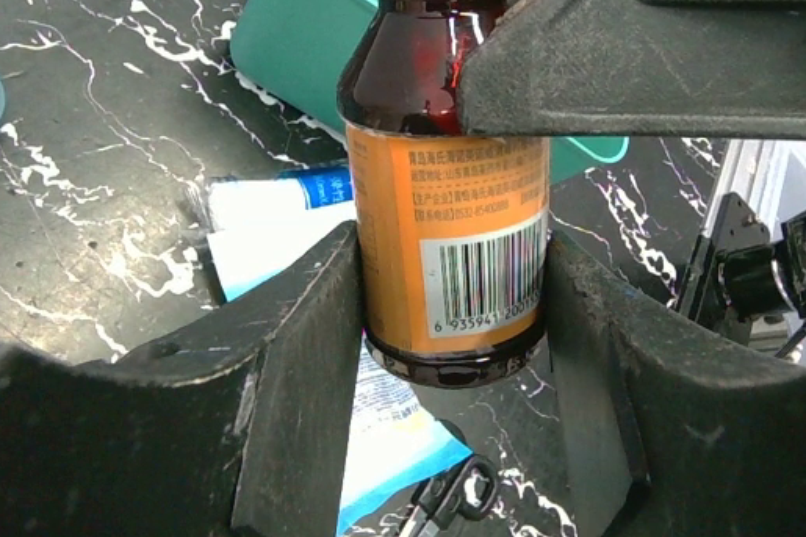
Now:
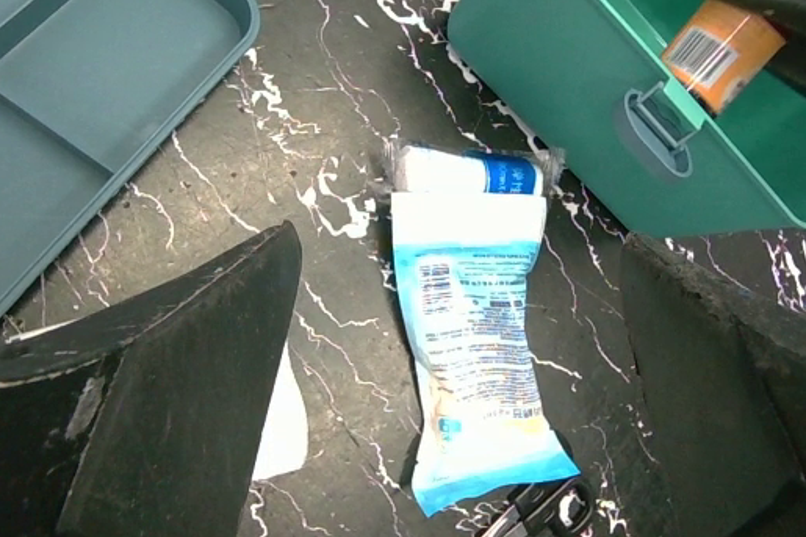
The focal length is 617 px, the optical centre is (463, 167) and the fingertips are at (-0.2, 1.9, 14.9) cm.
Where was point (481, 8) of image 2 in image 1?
[257, 28]
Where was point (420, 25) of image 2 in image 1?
[201, 59]
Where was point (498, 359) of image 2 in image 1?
[363, 368]
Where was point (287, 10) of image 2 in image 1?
[41, 74]
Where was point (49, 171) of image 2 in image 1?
out of view
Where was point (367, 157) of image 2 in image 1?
[174, 206]
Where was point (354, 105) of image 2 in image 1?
[147, 156]
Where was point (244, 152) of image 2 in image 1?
[27, 236]
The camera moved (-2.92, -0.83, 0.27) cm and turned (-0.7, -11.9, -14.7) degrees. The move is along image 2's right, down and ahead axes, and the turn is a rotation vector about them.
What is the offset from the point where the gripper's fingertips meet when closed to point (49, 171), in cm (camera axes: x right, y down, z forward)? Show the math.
Same point in image 1: out of view, so can't triangulate
Estimated depth ~ 27.0 cm
Right of the camera ~ -18.4 cm
Down from the camera ~ 0.2 cm
Offset = (right, down, depth) - fingertips = (-18.4, 0.2, 27.0) - (-0.2, 1.9, 14.9) = (-18.2, -1.7, 12.1) cm
Would the fingertips close on that exact spot? no
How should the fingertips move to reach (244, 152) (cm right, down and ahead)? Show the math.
Same point in image 1: (27, 236)
Lens distortion: too large to triangulate
Estimated depth ~ 31.2 cm
Right of the camera = (x - centre x) * depth / focal length = (244 - 463) * 31.2 / 617 = -11.1 cm
Down from the camera = (y - centre y) * depth / focal length = (152 - 167) * 31.2 / 617 = -0.8 cm
Offset = (right, down, depth) - fingertips = (-11.1, -0.8, 31.2) - (-0.2, 1.9, 14.9) = (-10.9, -2.7, 16.3) cm
Would the fingertips close on that exact spot? no
